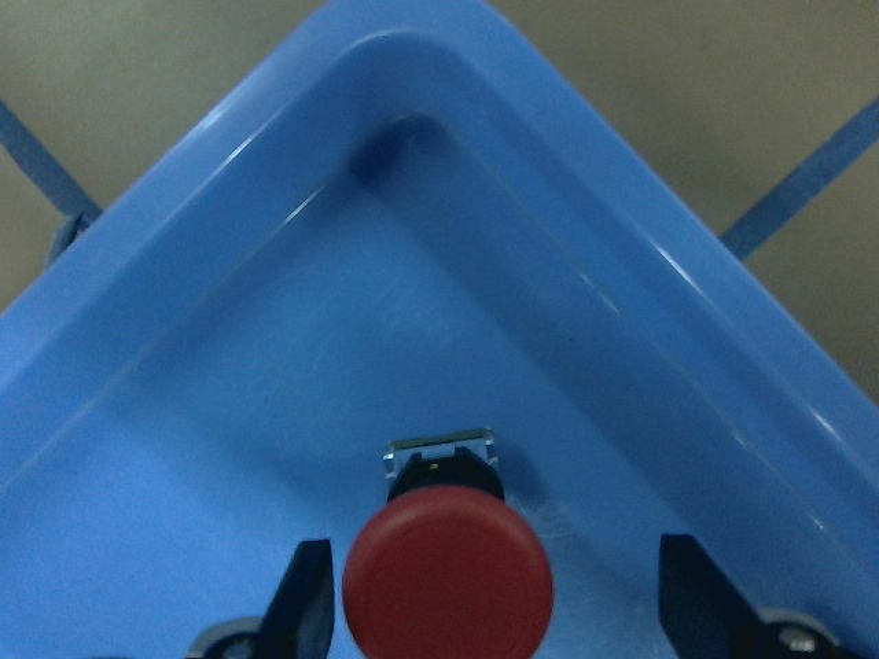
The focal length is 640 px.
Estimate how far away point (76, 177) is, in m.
0.20
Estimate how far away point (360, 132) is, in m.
0.19
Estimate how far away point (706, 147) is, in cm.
19.4
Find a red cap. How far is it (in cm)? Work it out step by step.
Pixel: (447, 580)
Opposite edges: (345, 572), (550, 572)
Size in the image = 550 - 345 = 205 px
Physical size ≈ 4.3 cm
Distance from the camera = focal length * physical size / size in the image = 640 * 4.3 / 205 = 13.4 cm
